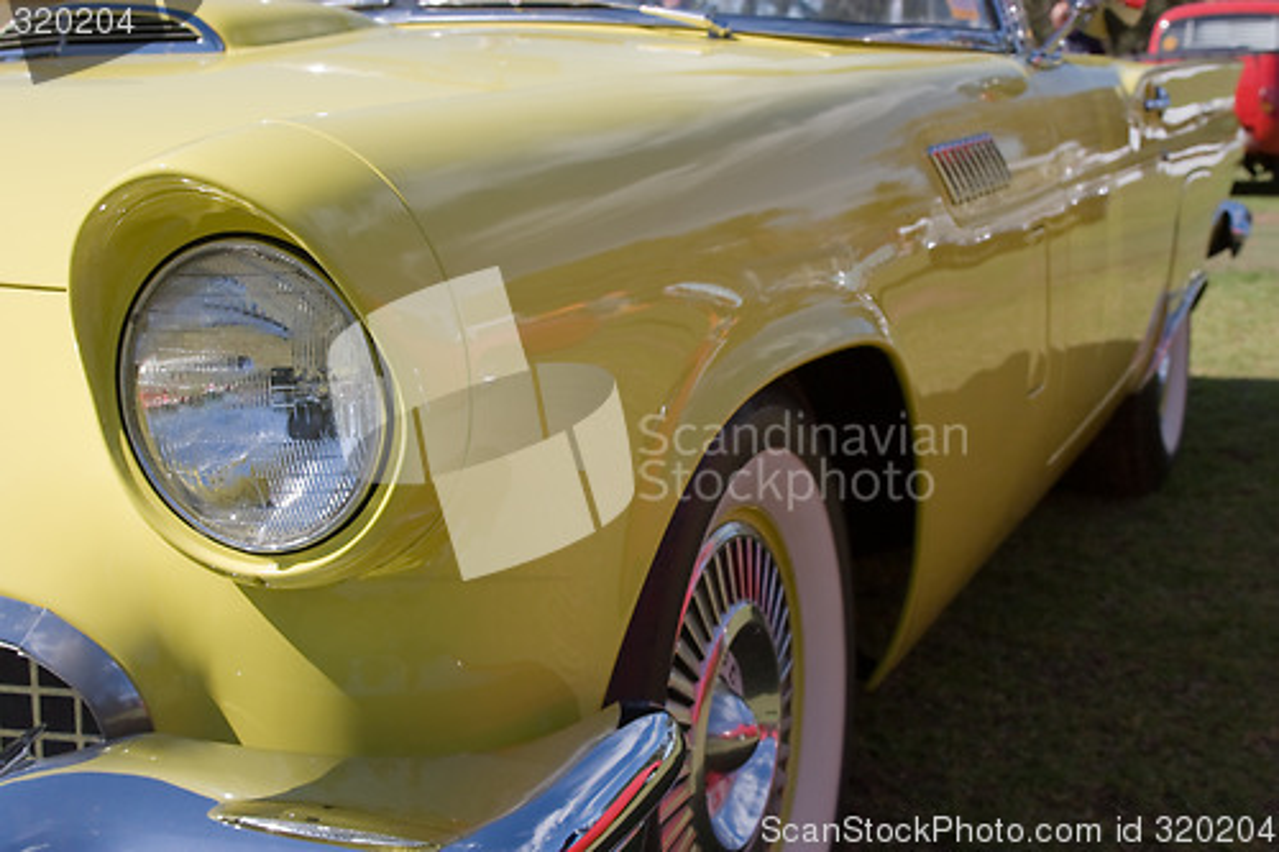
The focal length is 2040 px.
- How far away does the wheel @ column 758, row 640 sit from the point where this was shot, in meters? Just the number.
= 2.54
- Let me know the length of the wire wheel hubcap @ column 730, row 694. In meters, please. Just the number.
= 0.39
- Estimate depth: the wire wheel hubcap @ column 730, row 694. In meters, please. Just the number.
= 2.46
- Please determine how far apart the wire wheel hubcap @ column 730, row 694 and the wheel @ column 758, row 640 are. In meters, please. Just the number.
= 0.11
